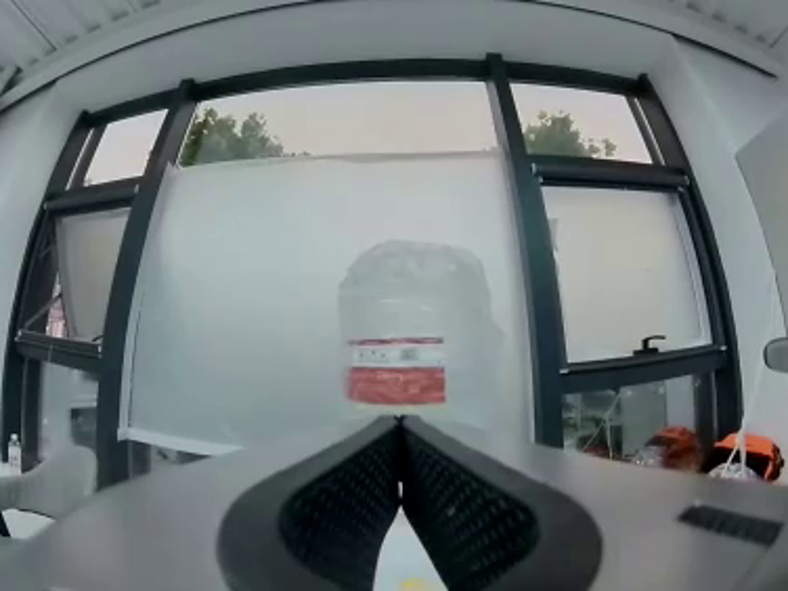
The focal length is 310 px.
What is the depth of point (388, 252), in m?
0.495
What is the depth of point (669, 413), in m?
1.190
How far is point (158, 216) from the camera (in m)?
1.281
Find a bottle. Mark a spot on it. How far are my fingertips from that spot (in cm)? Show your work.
Where the fingertips would meet: at (416, 409), depth ≈ 11.0 cm
Bottle: at (401, 327), depth ≈ 46.8 cm
Forward = object depth − fingertip depth = 46.8 − 11.0 = 35.8 cm
Right of the fingertips ≈ 0.2 cm
Down from the fingertips ≈ 4.3 cm
Straight-line distance = √(forward² + right² + down²) = √(35.8² + 0.2² + 4.3²) = 36.1 cm
